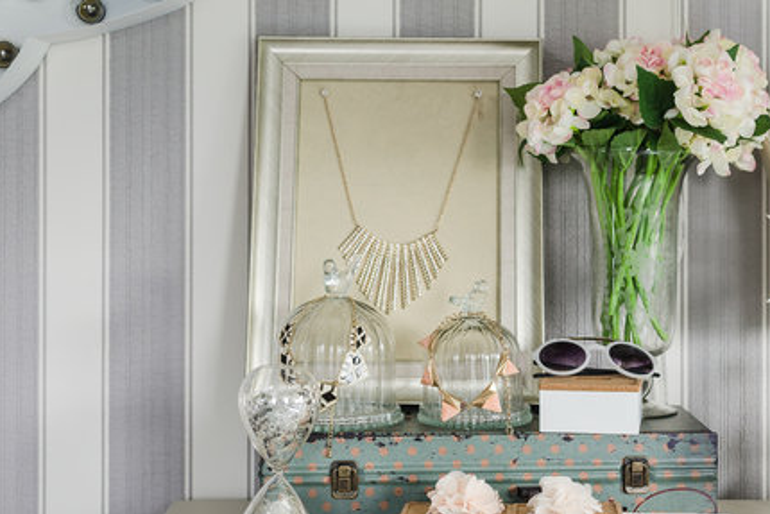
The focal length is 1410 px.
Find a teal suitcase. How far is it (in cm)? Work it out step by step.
Location: (498, 461)
Endpoints: (294, 486), (717, 457)
Apparent size = sqrt((717 - 294)^2 + (486 - 457)^2) = 424 px
Real size ≈ 45.1 cm
Depth = focal length * real size / apparent size = 1410 * 45.1 / 424 = 150.0 cm
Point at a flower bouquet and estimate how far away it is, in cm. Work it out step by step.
Location: (647, 156)
Endpoints: (615, 335), (665, 42)
Apparent size = sqrt((665 - 615)^2 + (335 - 42)^2) = 297 px
Real size ≈ 33.2 cm
Depth = focal length * real size / apparent size = 1410 * 33.2 / 297 = 157.6 cm
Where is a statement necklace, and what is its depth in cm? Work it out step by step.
Location: (394, 258)
Endpoints: (387, 312), (477, 90)
Apparent size = sqrt((477 - 387)^2 + (312 - 90)^2) = 240 px
Real size ≈ 28.8 cm
Depth = focal length * real size / apparent size = 1410 * 28.8 / 240 = 169.2 cm
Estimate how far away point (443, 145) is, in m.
1.706
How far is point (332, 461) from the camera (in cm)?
150.6
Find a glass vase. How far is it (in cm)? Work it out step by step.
Location: (636, 249)
Endpoints: (629, 149), (647, 414)
Apparent size = sqrt((647 - 629)^2 + (414 - 149)^2) = 266 px
Real size ≈ 30.2 cm
Depth = focal length * real size / apparent size = 1410 * 30.2 / 266 = 160.1 cm
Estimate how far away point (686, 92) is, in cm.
149.4
